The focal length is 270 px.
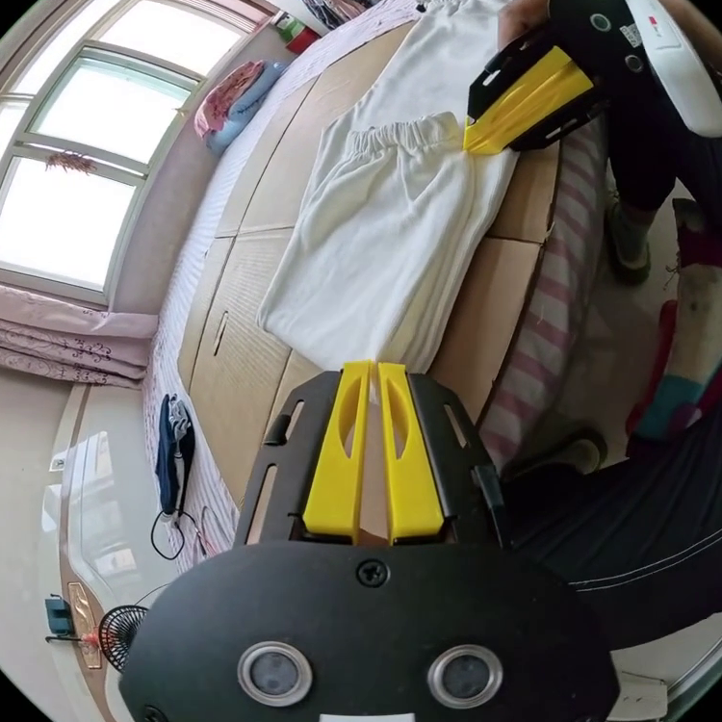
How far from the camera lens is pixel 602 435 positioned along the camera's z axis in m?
0.622

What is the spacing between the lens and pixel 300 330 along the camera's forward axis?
0.387 meters

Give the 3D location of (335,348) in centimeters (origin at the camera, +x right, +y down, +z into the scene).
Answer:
(-3.1, -1.6, 33.2)

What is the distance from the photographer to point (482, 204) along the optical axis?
244 mm

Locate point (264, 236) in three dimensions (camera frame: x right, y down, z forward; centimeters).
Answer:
(-25.0, -32.1, 63.2)

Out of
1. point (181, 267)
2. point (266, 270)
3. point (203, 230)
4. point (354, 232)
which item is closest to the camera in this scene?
point (354, 232)

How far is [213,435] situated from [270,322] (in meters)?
0.423

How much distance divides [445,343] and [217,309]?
2.503 ft

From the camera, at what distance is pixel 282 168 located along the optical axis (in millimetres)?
664

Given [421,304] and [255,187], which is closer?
[421,304]

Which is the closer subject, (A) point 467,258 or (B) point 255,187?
(A) point 467,258

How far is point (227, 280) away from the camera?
30.19 inches

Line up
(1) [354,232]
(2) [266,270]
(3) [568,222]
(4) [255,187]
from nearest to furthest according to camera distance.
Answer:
1. (3) [568,222]
2. (1) [354,232]
3. (2) [266,270]
4. (4) [255,187]

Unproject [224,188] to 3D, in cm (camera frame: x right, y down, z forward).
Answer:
(-79.2, -100.1, 127.3)

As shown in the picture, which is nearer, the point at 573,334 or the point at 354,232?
the point at 573,334

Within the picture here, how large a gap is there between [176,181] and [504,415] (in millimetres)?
2811

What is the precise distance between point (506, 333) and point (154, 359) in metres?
2.237

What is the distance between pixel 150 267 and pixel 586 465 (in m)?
3.041

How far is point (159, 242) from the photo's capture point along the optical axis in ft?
6.071

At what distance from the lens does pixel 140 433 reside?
59.22 inches

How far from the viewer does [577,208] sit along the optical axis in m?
0.228

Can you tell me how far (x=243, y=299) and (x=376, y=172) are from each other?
46.1cm

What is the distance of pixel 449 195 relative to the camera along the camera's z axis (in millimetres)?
255
